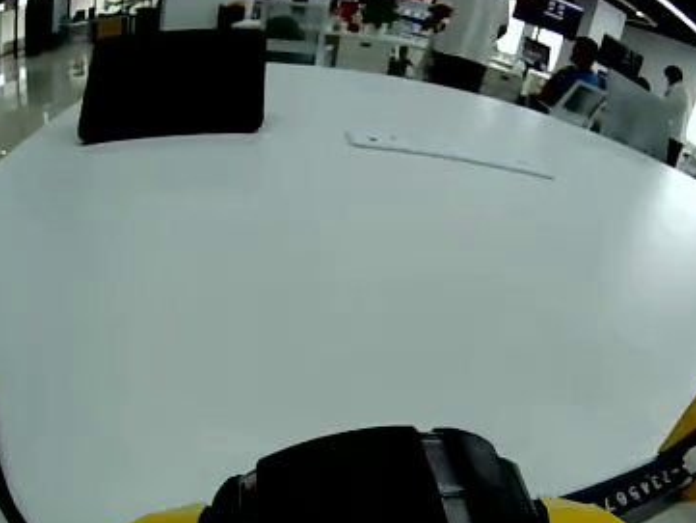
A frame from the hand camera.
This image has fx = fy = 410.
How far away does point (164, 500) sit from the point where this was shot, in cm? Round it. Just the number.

13

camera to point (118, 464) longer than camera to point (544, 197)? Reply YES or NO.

NO

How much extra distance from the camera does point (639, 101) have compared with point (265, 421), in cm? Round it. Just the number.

121

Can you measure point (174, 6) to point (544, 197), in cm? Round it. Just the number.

527

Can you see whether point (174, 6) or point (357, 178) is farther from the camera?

point (174, 6)

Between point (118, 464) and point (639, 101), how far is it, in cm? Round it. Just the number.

201

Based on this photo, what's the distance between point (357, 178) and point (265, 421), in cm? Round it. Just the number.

26

